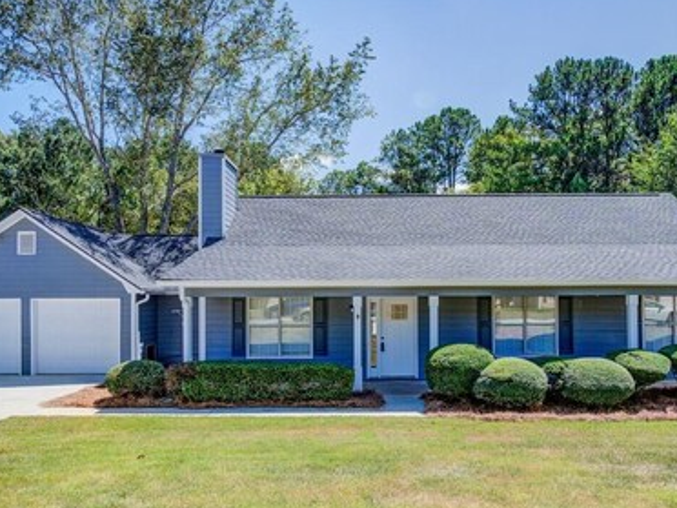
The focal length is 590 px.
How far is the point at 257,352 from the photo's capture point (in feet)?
46.9

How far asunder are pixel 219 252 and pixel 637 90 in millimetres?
28599

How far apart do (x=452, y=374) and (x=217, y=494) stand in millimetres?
6063

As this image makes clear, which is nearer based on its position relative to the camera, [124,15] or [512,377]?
[512,377]

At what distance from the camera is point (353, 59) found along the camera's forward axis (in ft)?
86.6

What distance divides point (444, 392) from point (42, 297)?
11.6m

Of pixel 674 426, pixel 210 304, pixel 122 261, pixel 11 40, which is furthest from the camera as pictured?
pixel 11 40

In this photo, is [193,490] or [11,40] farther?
[11,40]

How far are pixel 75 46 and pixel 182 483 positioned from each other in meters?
22.9

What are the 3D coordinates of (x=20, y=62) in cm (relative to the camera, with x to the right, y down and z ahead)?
(-1223, -731, 2396)

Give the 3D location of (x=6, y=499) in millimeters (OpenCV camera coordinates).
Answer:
(-3240, 2415, 5758)

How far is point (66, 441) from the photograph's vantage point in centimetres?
845

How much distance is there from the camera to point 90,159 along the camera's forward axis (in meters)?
31.8

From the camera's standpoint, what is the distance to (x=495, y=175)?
33.3 metres

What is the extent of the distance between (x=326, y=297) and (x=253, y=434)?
571 centimetres

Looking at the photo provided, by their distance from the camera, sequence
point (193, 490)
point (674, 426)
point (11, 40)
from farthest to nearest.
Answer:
point (11, 40)
point (674, 426)
point (193, 490)

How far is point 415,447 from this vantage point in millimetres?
7767

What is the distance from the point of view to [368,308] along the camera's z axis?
13697 mm

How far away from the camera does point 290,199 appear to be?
60.2ft

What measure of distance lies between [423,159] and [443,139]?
2.10 m

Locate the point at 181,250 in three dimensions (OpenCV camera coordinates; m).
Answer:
(-5.23, -0.07, 20.00)

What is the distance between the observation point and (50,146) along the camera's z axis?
29.3m

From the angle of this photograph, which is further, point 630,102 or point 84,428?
point 630,102
